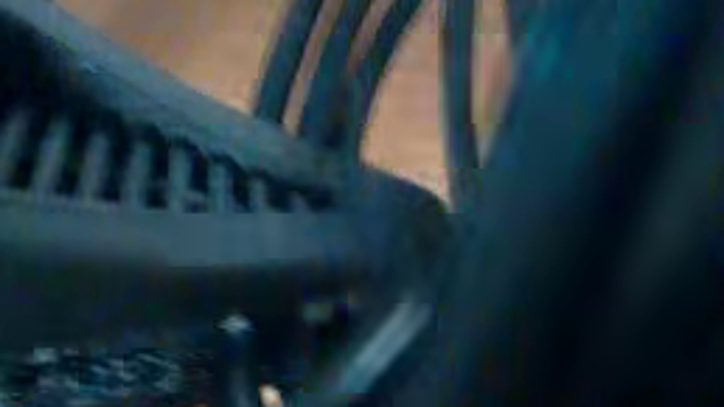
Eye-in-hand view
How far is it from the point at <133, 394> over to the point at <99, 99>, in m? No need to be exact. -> Around 0.04 m.
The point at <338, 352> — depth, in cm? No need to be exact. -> Close to 10 cm.
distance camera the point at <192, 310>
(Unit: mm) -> The point at <192, 310> sits about 97 mm away.
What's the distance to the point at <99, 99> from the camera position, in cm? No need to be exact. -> I'd estimate 11 cm.
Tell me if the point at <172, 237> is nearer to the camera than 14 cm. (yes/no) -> yes
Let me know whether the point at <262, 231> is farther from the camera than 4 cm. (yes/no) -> yes
